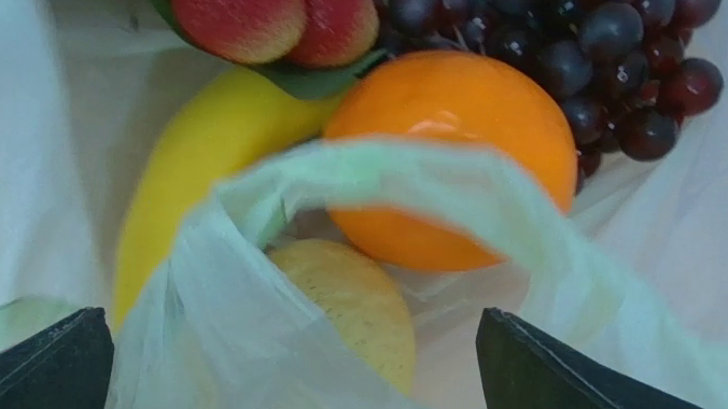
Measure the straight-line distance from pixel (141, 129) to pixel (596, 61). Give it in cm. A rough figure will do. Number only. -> 16
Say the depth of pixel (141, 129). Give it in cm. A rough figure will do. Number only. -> 26
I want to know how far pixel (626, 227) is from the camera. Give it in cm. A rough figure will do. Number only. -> 32
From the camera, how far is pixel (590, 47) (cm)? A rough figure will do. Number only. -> 24
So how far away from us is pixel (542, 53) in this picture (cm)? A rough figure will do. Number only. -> 25
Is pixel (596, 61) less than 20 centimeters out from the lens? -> no
